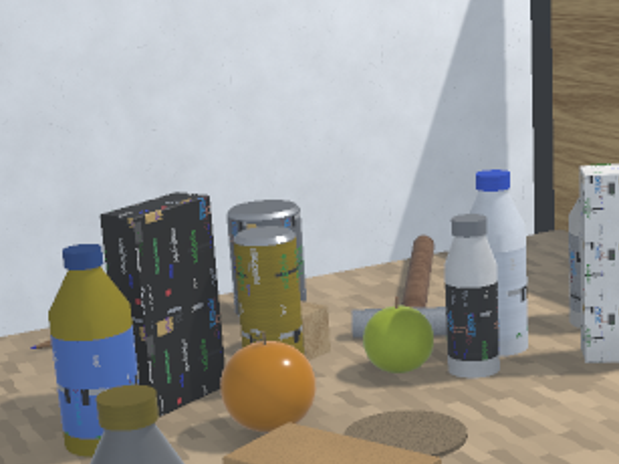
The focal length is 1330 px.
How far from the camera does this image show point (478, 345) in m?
1.12

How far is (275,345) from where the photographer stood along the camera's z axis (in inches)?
40.62

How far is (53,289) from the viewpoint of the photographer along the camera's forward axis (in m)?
1.44

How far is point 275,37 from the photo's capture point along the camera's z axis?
4.912 ft

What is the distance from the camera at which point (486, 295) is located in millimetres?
1115

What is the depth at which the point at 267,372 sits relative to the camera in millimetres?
1008

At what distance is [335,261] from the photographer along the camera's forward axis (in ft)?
5.19

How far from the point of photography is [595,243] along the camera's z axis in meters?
1.12

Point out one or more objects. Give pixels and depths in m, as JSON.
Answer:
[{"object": "can", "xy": [269, 285], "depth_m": 1.106}, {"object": "coaster", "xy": [412, 430], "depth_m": 1.014}]
